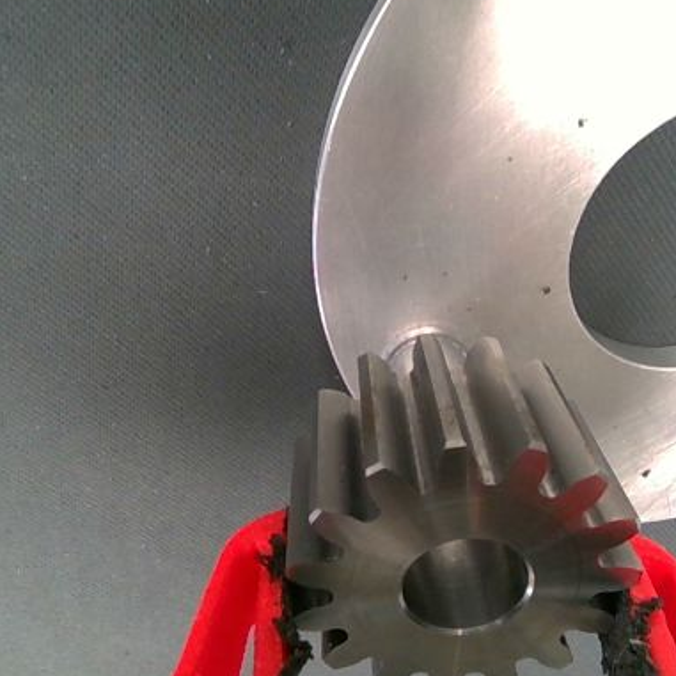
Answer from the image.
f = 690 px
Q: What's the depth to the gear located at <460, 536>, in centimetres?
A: Roughly 7.7 cm.
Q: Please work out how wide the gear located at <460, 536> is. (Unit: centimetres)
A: Roughly 3.9 cm.
